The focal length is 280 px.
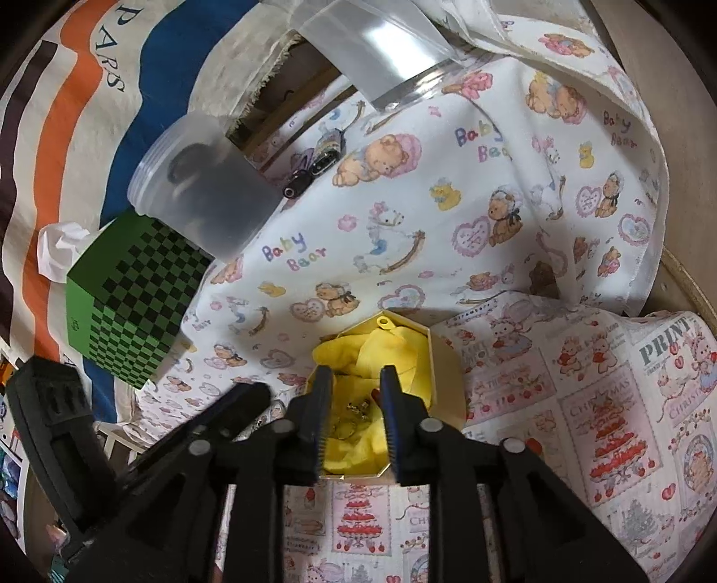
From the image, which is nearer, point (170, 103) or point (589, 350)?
point (589, 350)

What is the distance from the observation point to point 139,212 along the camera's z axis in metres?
0.16

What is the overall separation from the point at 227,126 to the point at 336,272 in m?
0.16

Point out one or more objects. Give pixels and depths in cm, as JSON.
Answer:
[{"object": "dark hair clip", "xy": [323, 157], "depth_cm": 14.8}, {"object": "translucent plastic cup", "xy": [202, 197], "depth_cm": 15.8}, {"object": "green checkered box", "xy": [130, 305], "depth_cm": 19.1}]

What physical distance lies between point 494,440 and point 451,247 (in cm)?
11.9

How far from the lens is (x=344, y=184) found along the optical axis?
0.442ft

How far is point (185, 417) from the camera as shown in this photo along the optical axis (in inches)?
15.25

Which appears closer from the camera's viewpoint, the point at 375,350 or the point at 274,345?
the point at 375,350

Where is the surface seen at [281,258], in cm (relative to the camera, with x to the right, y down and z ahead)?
(-4.7, -2.8, 16.5)

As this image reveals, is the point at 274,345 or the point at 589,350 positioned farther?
the point at 274,345

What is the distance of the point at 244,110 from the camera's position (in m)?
0.17

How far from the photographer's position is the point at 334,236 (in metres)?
0.15

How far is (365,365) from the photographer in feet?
0.67

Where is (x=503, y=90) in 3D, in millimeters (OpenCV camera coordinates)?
(71, -102, 88)

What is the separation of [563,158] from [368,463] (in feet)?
0.72

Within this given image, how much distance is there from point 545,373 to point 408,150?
0.498 feet

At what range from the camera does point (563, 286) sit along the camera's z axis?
0.15m

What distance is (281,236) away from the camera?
158mm
